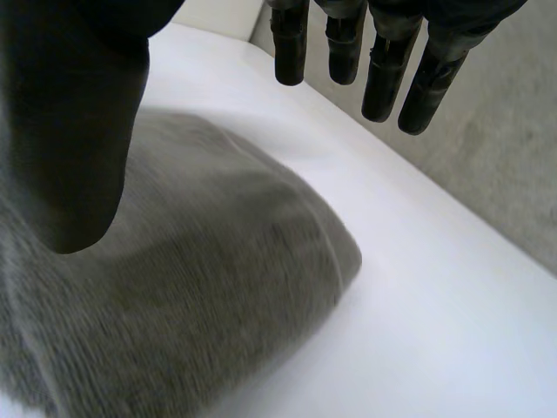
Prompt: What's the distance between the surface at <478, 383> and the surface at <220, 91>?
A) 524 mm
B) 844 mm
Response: A

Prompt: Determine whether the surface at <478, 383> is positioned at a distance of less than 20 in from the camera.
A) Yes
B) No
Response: A

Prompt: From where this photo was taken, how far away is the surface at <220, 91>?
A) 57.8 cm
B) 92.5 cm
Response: A

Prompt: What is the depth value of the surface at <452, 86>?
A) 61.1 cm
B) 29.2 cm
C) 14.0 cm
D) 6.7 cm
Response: A

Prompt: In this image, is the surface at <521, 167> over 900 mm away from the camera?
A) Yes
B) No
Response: B

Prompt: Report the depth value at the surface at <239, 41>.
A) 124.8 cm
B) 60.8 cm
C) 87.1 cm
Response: C

